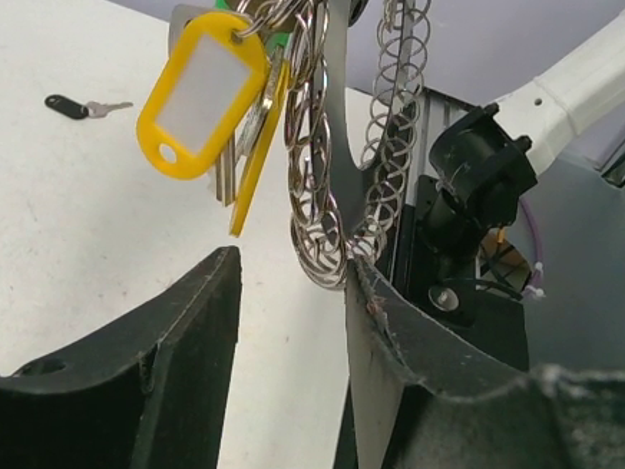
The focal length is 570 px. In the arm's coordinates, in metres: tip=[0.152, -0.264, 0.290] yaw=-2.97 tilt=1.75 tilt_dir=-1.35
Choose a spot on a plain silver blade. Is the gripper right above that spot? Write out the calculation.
Plain silver blade: pixel (224, 174)
Going straight down, the gripper lands at: (290, 263)
Offset right in the image ~ -0.022 m
Offset up in the image ~ 0.009 m
Image right, in the arm's axes = (cos(yaw), sin(yaw)) = (cos(-2.97), sin(-2.97)) = (-0.985, -0.171)
Image up, in the arm's axes = (-sin(yaw), cos(yaw)) = (0.171, -0.985)
Move = offset right * image right + offset up * image up = -0.022 * (-0.985, -0.171) + 0.009 * (0.171, -0.985) = (0.023, -0.005) m
New position = tip + move = (0.152, -0.264) + (0.023, -0.005) = (0.175, -0.269) m
Distance to move = sqrt(0.023**2 + (-0.005)**2) = 0.024 m
Lined up (within 0.02 m)? 0.024 >= 0.02, so no
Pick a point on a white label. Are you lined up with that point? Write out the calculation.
White label: pixel (197, 96)
Going straight down, the gripper lands at: (290, 263)
Offset right in the image ~ -0.032 m
Offset up in the image ~ 0.015 m
Image right, in the arm's axes = (cos(yaw), sin(yaw)) = (cos(-2.97), sin(-2.97)) = (-0.985, -0.171)
Image up, in the arm's axes = (-sin(yaw), cos(yaw)) = (0.171, -0.985)
Move = offset right * image right + offset up * image up = -0.032 * (-0.985, -0.171) + 0.015 * (0.171, -0.985) = (0.034, -0.009) m
New position = tip + move = (0.152, -0.264) + (0.034, -0.009) = (0.186, -0.273) m
Distance to move = sqrt(0.034**2 + (-0.009)**2) = 0.035 m
Lined up (within 0.02 m)? 0.035 >= 0.02, so no
